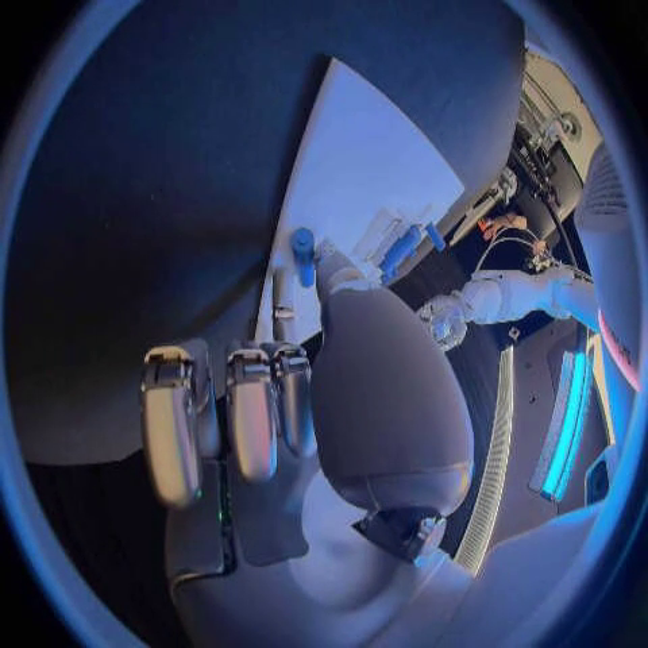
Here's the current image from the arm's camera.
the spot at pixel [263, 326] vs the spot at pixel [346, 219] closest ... The spot at pixel [346, 219]
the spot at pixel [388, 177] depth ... 11.9 cm
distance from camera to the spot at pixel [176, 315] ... 9.6 cm
